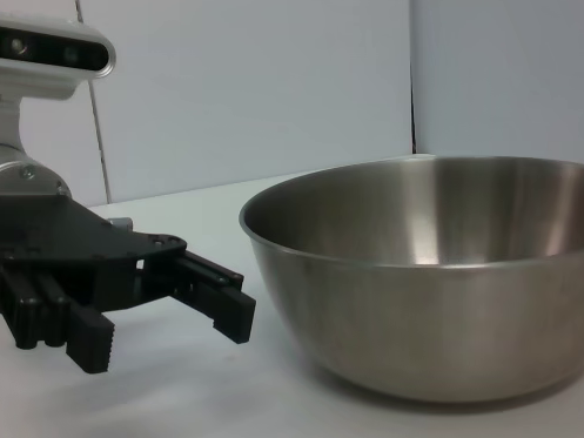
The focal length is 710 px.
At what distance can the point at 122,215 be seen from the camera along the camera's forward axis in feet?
2.599

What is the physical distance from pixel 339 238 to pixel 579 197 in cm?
15.8

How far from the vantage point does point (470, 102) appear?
85.1 centimetres

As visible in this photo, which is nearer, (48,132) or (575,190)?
(575,190)

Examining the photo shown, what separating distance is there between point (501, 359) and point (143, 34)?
0.593 meters

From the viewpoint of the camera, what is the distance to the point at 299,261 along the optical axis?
0.353 meters

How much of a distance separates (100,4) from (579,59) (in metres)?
0.498

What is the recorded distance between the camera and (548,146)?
29.62 inches

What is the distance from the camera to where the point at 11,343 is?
0.498 meters

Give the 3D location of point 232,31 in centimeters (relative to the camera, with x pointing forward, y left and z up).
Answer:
(82.9, 7.0, 22.1)

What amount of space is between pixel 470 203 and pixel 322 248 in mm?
110

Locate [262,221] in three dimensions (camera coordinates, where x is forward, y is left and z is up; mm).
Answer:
(450, 19, -1)

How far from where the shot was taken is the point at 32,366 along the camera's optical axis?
1.510 ft

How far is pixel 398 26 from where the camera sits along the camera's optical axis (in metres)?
0.901

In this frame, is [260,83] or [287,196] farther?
[260,83]

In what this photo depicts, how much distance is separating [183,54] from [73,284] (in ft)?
1.768

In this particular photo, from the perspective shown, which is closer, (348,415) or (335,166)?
(348,415)

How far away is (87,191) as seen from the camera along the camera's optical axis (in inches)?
32.70

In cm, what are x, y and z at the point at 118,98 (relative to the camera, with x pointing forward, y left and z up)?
(80.8, 19.8, 13.8)

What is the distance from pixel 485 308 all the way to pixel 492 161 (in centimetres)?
19.4

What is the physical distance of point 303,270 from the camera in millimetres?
356

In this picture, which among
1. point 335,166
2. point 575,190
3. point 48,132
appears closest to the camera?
point 575,190

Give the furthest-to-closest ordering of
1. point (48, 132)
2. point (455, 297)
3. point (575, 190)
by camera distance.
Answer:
1. point (48, 132)
2. point (575, 190)
3. point (455, 297)
